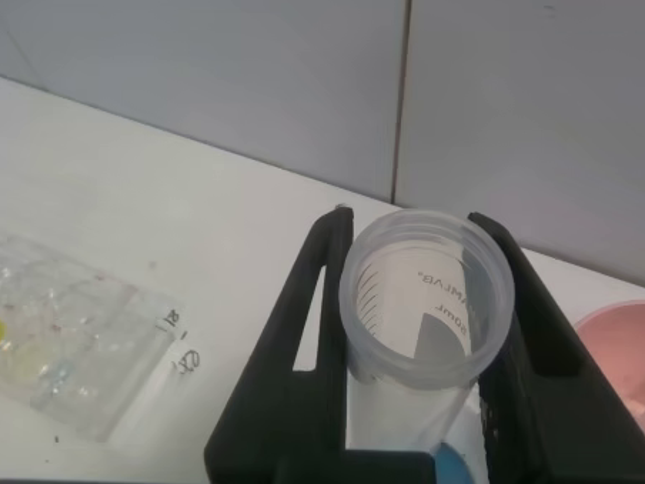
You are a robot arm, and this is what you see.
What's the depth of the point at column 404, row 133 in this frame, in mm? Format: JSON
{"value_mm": 338}
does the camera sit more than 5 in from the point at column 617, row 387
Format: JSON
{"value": true}
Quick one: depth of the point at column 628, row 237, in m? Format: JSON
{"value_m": 0.312}
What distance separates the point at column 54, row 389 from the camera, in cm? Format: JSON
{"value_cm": 33.2}
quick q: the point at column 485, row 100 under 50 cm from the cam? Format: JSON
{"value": true}
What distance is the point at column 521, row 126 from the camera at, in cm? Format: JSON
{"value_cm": 28.5}
